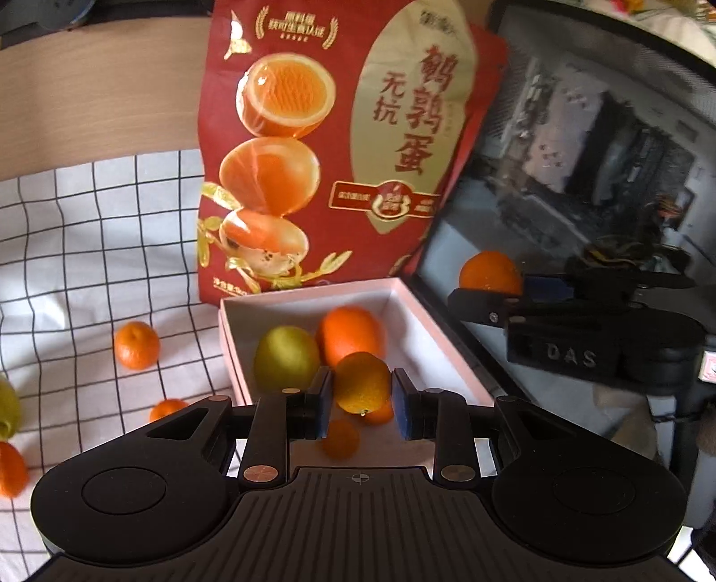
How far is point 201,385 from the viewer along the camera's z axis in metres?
0.281

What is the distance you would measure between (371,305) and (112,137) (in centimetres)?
33.4

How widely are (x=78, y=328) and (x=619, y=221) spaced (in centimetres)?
53.0

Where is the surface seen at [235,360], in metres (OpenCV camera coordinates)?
(-0.094, 0.049, 0.241)

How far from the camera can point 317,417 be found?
10.1cm

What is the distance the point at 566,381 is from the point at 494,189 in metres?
0.247

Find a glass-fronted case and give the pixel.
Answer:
(582, 148)

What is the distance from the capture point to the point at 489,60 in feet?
0.810

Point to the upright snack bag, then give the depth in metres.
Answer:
(340, 148), 0.256 metres

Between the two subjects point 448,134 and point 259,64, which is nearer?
point 259,64

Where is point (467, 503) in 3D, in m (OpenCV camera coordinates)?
(0.020, 0.038, 0.051)

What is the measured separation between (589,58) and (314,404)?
36.6 centimetres

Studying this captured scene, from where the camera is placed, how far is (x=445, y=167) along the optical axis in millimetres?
306

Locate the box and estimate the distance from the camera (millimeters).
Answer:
(404, 296), 366 millimeters

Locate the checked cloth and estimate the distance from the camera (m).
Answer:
(89, 233), 0.266 m

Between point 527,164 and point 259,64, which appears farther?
point 527,164

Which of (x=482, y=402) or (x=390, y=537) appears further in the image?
(x=482, y=402)

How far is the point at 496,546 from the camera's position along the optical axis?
3.9cm

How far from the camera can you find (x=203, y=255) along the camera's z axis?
0.315 metres

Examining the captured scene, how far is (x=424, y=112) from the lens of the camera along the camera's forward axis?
0.258 m

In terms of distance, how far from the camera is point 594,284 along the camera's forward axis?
0.169m
